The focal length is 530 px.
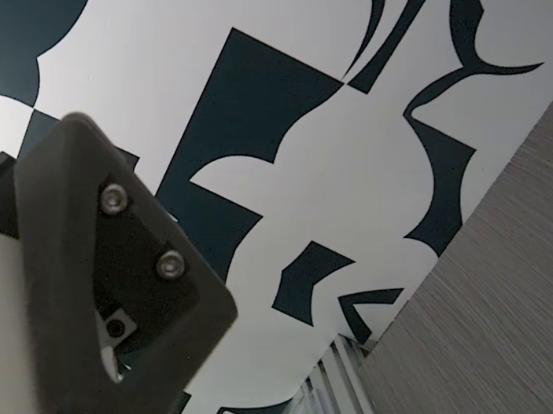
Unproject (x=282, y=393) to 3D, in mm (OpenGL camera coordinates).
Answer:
(-1, -240, -754)

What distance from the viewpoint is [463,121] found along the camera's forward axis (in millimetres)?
662

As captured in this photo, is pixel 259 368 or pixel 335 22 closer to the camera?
pixel 335 22

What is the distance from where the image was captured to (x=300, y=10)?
588mm

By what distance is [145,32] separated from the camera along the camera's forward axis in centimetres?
56.1

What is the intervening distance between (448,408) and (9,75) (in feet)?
1.77

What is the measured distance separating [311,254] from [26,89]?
15.40 inches

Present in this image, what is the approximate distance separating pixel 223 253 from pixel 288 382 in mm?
204

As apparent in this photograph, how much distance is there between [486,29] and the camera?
63.0cm

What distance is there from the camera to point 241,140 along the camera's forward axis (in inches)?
24.51

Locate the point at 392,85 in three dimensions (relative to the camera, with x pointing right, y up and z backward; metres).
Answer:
(0.112, 0.122, -0.633)

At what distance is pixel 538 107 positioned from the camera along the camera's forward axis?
0.67m

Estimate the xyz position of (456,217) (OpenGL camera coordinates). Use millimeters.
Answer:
(193, -12, -702)

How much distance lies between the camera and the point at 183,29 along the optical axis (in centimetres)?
56.9

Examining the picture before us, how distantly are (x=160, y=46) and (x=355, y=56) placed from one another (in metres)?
0.21

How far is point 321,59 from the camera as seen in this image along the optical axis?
1.997 feet

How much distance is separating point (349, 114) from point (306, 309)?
0.24 metres

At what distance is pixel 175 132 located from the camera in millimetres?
604

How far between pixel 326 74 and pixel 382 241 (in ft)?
0.67
